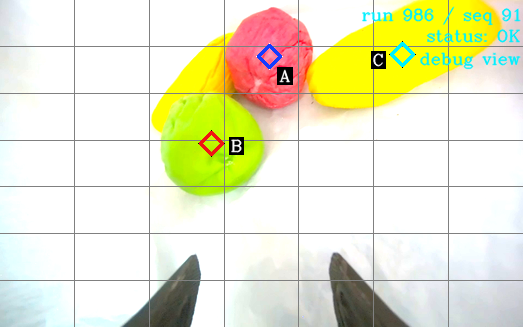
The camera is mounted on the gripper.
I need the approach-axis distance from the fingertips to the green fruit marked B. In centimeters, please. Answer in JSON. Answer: {"answer_cm": 5}
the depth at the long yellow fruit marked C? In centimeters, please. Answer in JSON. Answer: {"answer_cm": 12}
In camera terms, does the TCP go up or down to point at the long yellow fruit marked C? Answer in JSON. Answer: {"answer": "up"}
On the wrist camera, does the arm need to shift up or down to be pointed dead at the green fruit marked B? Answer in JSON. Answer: {"answer": "up"}
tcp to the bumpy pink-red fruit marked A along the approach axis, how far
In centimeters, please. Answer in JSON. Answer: {"answer_cm": 9}
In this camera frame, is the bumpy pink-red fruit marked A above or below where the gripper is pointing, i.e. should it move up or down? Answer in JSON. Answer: {"answer": "up"}
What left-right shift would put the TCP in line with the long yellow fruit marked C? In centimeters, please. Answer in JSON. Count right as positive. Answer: {"right_cm": 9}
